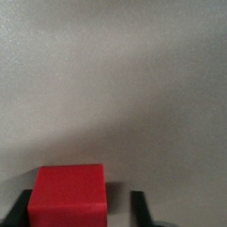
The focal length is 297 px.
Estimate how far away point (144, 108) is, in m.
0.147
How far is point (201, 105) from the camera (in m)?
0.147
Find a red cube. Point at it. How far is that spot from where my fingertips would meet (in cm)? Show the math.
Where the fingertips would meet: pixel (82, 218), depth ≈ 16.4 cm
Red cube: pixel (69, 215), depth ≈ 12.7 cm
Forward = object depth − fingertip depth = 12.7 − 16.4 = -3.7 cm
Right of the fingertips ≈ -0.3 cm
Down from the fingertips ≈ -1.5 cm
Total distance = √(forward² + right² + down²) = √((-3.7)² + (-0.3)² + (-1.5)²) = 4.0 cm
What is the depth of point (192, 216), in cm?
16.7
